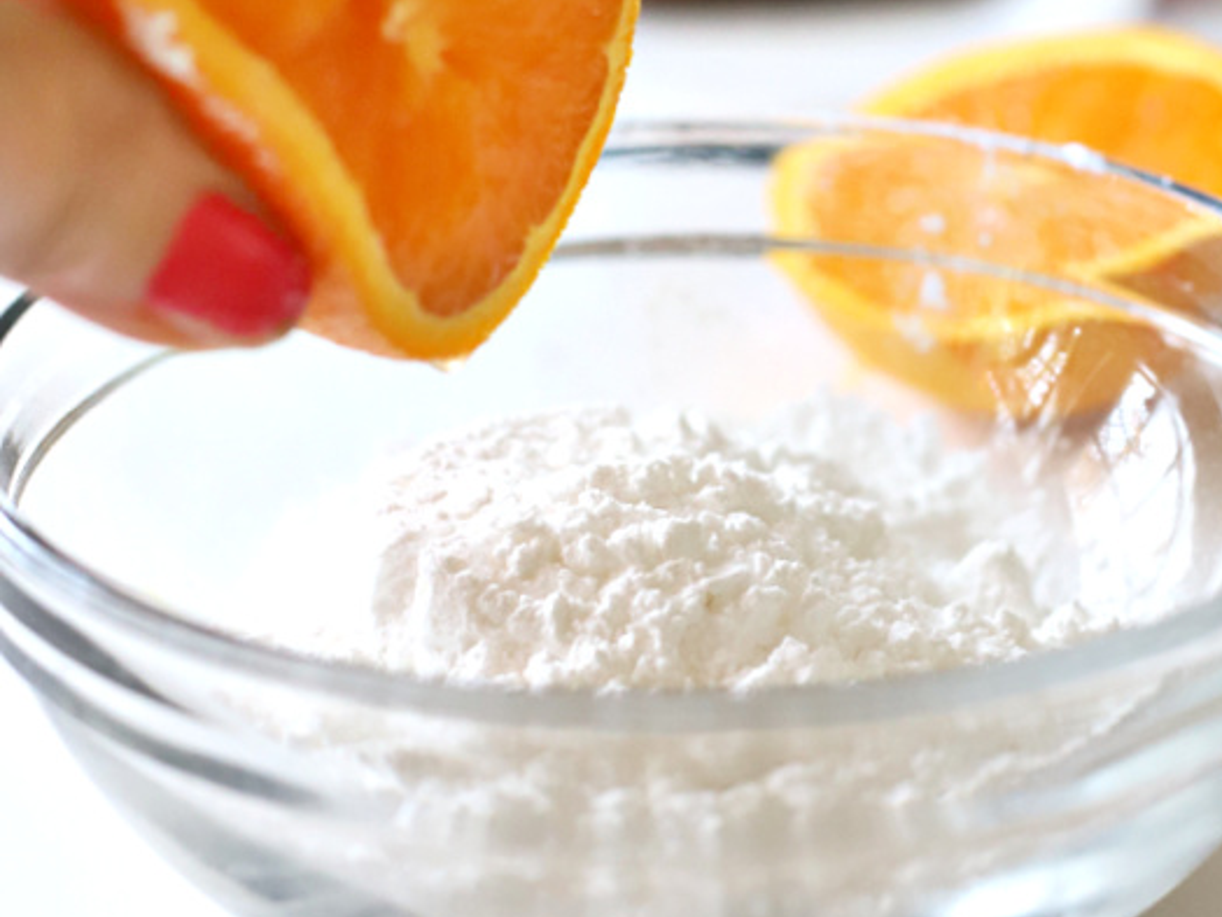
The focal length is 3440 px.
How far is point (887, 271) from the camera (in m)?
0.420
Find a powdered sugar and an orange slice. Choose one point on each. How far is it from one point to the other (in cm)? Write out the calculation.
Powdered sugar: at (677, 614), depth ≈ 33.6 cm
Orange slice: at (1034, 213), depth ≈ 41.1 cm
Difference across the image ≈ 5.7 cm
Depth difference = 41.1 - 33.6 = 7.5 cm
Straight-line distance = sqrt(difference across the image^2 + depth difference^2) = sqrt(5.7^2 + 7.5^2) = 9.4 cm
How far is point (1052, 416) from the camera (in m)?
0.399
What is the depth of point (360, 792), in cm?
30.2
